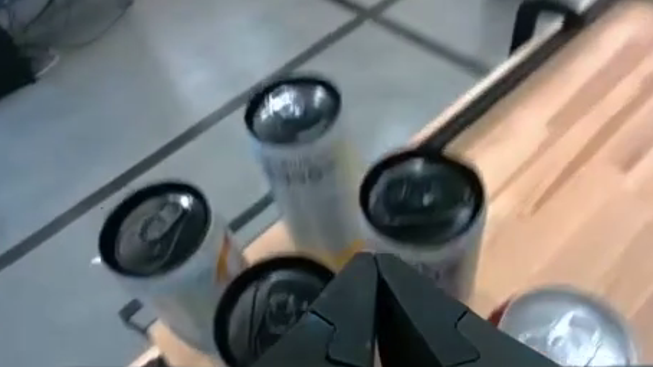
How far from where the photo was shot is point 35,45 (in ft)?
8.81

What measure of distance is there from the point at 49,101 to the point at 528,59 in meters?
2.38

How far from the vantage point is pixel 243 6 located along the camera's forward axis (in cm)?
256.3

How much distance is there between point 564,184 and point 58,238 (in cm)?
181.7

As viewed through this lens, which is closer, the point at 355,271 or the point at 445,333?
the point at 445,333

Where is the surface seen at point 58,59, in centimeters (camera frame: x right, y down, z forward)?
(-147.0, -67.8, 257.1)

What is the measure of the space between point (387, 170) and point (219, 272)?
9.3 centimetres

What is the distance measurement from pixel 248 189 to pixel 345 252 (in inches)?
57.94

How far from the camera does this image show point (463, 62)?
6.533 feet

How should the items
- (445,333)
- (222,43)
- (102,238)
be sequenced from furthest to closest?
(222,43) → (102,238) → (445,333)

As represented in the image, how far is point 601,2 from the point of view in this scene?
70.7 centimetres

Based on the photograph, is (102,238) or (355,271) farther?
(102,238)

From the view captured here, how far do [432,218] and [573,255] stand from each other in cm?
37.2

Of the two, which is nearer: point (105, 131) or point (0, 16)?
point (105, 131)

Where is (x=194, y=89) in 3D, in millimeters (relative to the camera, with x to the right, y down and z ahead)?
(-613, -436, 2190)

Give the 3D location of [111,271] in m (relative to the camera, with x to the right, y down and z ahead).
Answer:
(-0.094, 0.038, 0.203)

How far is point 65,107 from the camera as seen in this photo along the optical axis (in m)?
2.29

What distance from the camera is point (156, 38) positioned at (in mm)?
2520

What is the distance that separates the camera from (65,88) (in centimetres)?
238.4

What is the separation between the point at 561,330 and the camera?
0.19 metres

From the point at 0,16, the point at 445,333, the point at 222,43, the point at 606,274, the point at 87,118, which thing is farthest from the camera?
the point at 0,16

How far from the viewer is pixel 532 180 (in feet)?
1.81

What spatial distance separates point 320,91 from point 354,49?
1998mm
